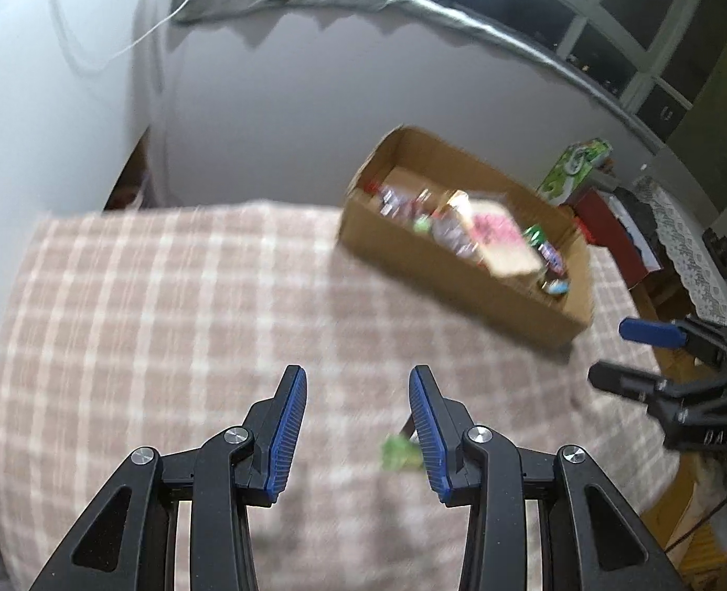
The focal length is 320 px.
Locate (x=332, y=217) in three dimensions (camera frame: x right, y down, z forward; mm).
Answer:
(-31, -77, 312)

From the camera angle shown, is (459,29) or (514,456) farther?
(459,29)

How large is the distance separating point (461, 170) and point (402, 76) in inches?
14.42

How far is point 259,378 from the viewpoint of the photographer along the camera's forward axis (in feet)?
0.70

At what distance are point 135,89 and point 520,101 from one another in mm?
850

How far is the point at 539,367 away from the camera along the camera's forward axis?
0.28 m

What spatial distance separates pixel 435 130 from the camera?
2.256ft

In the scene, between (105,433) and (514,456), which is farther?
(105,433)

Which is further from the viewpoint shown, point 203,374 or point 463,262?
point 463,262

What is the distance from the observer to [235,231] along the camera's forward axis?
0.889ft

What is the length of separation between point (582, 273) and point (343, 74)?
0.56 m

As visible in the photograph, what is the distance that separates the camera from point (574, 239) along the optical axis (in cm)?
33.4

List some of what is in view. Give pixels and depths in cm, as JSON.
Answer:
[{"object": "pink checked cloth", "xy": [154, 319], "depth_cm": 21.2}, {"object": "green packet", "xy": [398, 454], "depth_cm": 20.9}]

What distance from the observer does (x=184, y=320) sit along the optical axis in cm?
21.9

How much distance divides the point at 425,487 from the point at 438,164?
33.8cm

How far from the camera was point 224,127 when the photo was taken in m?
0.58

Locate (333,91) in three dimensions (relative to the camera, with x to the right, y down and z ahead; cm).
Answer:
(-5.9, -41.8, 56.7)

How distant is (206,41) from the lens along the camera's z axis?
0.41 metres
